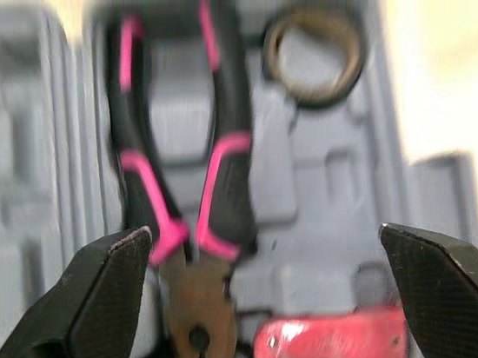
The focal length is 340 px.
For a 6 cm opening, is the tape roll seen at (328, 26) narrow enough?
yes

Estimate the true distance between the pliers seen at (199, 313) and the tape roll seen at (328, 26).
12.9 cm

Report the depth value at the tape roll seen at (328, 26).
14.3 cm

